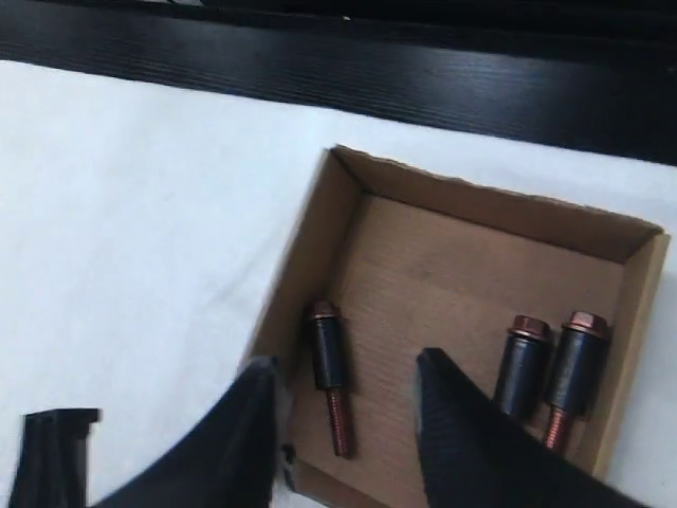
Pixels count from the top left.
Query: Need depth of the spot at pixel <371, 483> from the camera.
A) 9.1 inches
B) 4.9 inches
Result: A) 9.1 inches
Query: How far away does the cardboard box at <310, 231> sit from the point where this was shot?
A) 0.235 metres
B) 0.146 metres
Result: A) 0.235 metres
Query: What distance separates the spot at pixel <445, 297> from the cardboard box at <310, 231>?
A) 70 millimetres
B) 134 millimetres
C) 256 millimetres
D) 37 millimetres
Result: A) 70 millimetres
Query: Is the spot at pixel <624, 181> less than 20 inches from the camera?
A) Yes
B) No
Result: A) Yes
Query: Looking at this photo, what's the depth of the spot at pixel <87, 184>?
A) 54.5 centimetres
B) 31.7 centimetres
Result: B) 31.7 centimetres
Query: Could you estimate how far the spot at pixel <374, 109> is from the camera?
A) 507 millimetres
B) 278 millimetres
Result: B) 278 millimetres
